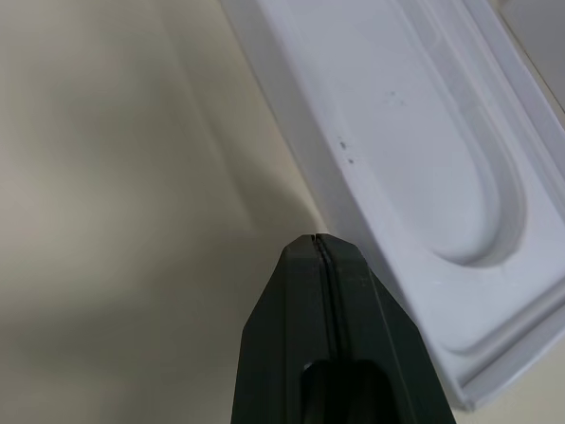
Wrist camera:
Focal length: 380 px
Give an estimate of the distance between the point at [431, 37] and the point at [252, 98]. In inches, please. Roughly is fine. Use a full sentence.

The real-world distance between the point at [431, 37] and the point at [252, 98] is approximately 4 in.

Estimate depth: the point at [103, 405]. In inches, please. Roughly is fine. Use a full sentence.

The point at [103, 405] is at a depth of 3 in.

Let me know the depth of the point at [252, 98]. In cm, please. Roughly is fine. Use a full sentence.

From the viewpoint of this photo, the point at [252, 98] is 11 cm away.

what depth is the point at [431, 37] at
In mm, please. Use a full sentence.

The distance from the camera to the point at [431, 37] is 156 mm.

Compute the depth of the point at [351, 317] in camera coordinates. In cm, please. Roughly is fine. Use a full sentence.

Seen from the camera, the point at [351, 317] lies at a depth of 6 cm.

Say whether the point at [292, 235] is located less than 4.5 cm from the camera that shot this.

No

